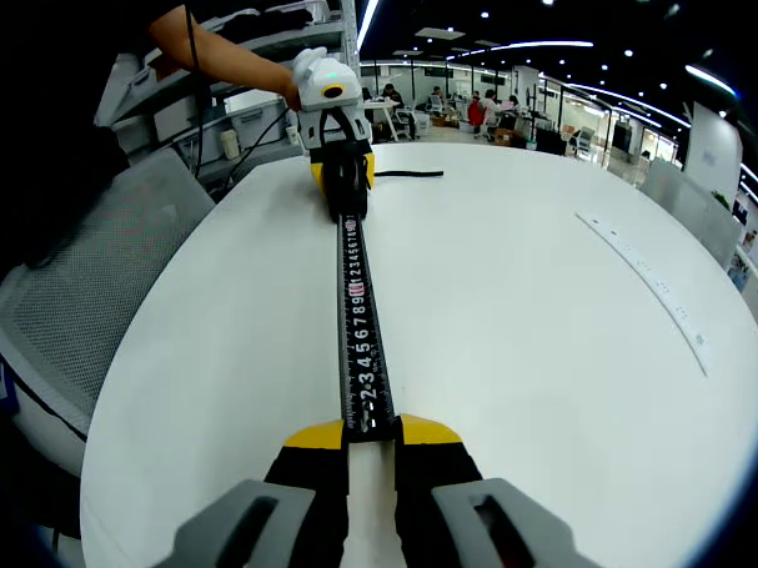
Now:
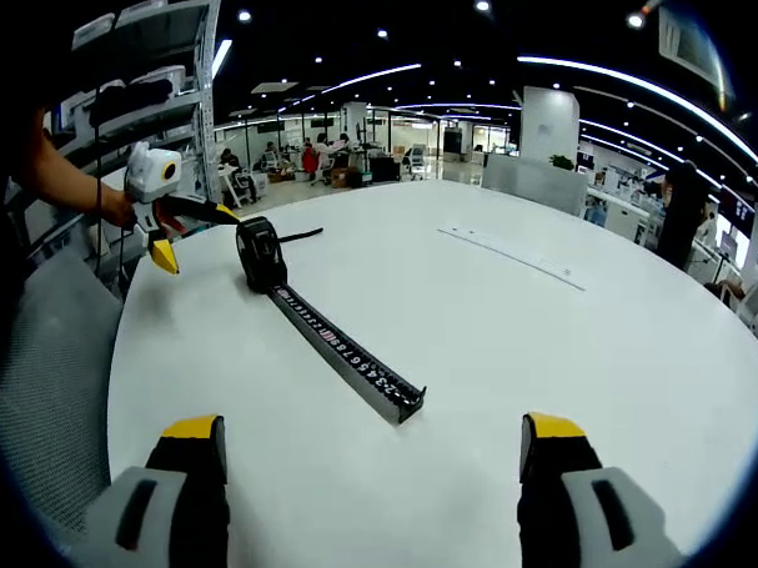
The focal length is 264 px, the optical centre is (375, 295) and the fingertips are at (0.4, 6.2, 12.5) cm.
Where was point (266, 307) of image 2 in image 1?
[330, 238]
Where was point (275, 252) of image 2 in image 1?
[355, 177]
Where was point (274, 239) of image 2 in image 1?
[356, 163]
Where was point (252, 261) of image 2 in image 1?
[331, 182]
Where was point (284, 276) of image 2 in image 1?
[362, 206]
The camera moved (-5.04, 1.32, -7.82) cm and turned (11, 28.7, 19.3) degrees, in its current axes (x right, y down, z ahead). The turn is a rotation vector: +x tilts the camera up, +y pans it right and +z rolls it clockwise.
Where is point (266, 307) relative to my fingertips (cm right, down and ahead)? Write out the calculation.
In image 1: (330, 238)
Lens distortion: small
With the camera's turn undone = (330, 238) rotated by (-11, -28.7, -19.3) degrees = (158, 330)
Disparity in x = 158 - 266 = -108 px
Pixels from centre = 158 - 375 = -217 px
Depth = (focal length * move right - pixels from centre * move ahead) / disparity = (264 * (-5.04) - (-217) * (-7.82)) / (-108) = (-1330.56 - 1696.94) / (-108) = -3027.5 / (-108) = 28.0 cm
Right of the camera ~ -12.3 cm
Down from the camera ~ 1.4 cm
From the fingertips = (right, down, depth) - fingertips = (-12.3, 1.4, 28.0) - (0.4, 6.2, 12.5) = (-12.7, -4.8, 15.5) cm
Between the fingers? no
